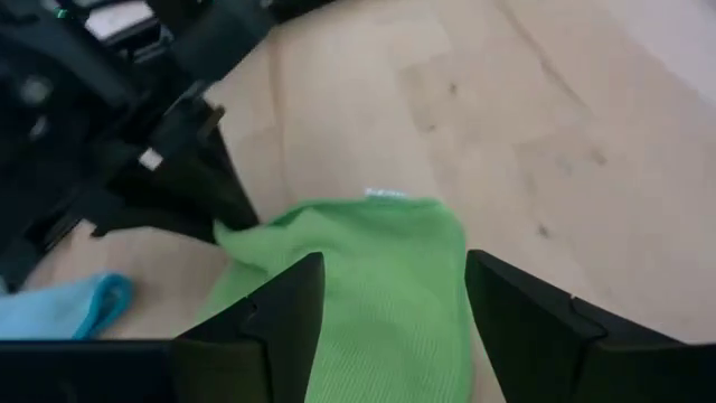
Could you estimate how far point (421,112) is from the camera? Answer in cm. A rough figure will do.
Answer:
23 centimetres.
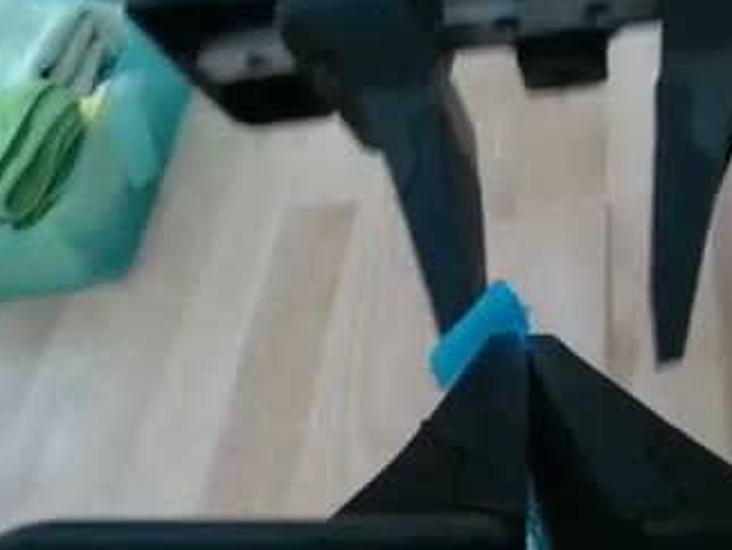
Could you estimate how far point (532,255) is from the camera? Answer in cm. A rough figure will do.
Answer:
35 centimetres.
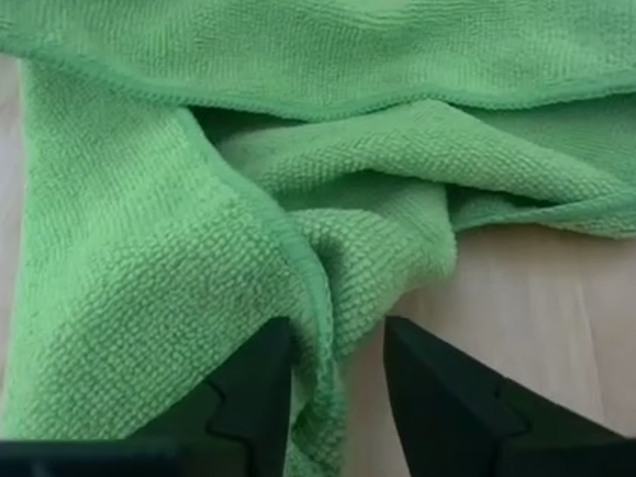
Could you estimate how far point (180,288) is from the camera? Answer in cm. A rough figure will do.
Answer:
11 centimetres.
